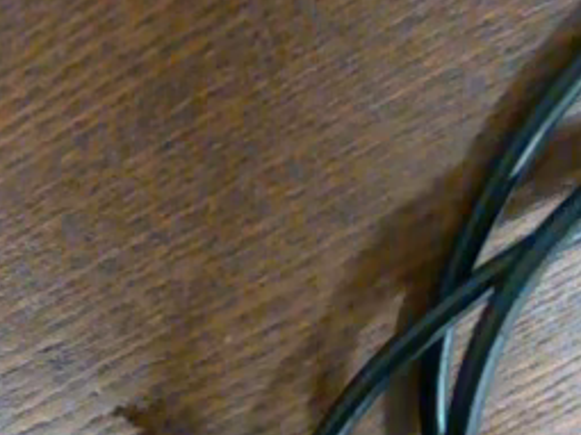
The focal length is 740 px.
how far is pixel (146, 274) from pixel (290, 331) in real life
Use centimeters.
1.9 cm
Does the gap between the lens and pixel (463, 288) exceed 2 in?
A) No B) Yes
B
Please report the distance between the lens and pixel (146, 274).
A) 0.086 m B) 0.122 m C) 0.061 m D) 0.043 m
A
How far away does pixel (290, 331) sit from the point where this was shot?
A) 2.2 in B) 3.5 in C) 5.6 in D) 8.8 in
B
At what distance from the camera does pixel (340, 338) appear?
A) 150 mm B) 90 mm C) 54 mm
B
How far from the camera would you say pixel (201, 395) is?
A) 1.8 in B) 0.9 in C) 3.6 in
C
